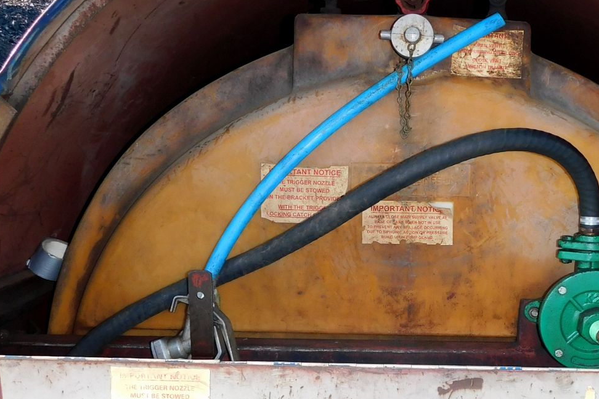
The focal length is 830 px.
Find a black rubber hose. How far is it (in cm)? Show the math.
Pixel: (353, 208)
Edges: (69, 354), (566, 141)
Apparent span = √((566 - 69)² + (354 - 141)²) = 541 px
Physical span ≈ 80.0 cm
Depth = focal length · physical span / apparent span = 830 · 80.0 / 541 = 122.7 cm
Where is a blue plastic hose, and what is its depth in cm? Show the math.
Pixel: (335, 126)
Edges: (205, 268), (496, 13)
Apparent span = √((496 - 205)² + (268 - 13)²) = 387 px
Physical span ≈ 55.8 cm
Depth = focal length · physical span / apparent span = 830 · 55.8 / 387 = 119.7 cm
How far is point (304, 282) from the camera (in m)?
1.380
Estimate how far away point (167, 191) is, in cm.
136.6
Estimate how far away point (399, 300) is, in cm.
138.8
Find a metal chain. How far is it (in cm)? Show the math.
Pixel: (405, 90)
Edges: (402, 136), (408, 42)
Apparent span = √((408 - 402)² + (136 - 42)²) = 94 px
Physical span ≈ 14.9 cm
Depth = focal length · physical span / apparent span = 830 · 14.9 / 94 = 131.6 cm
